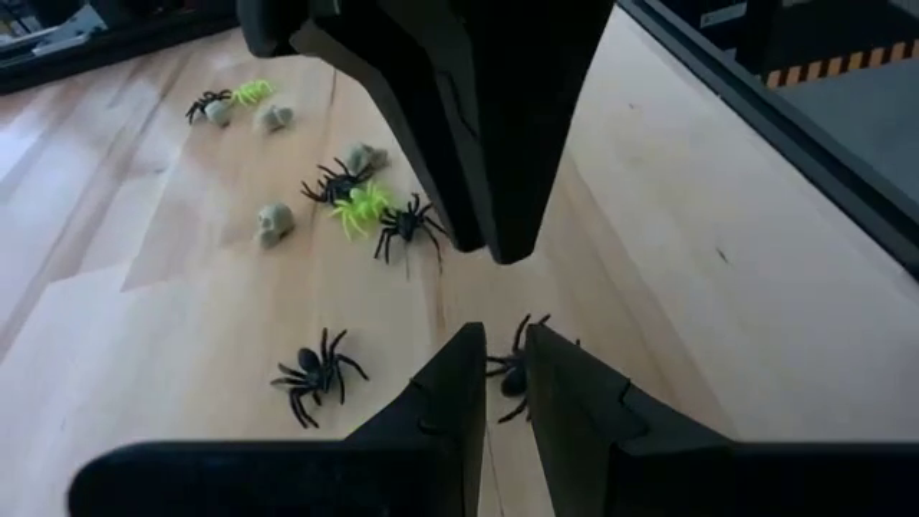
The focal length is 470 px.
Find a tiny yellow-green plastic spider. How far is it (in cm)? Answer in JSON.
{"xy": [256, 91], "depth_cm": 29.4}
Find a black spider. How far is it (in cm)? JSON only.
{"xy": [310, 381], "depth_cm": 14.6}
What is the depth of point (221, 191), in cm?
23.4
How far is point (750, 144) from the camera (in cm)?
17.8
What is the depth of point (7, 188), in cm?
28.6
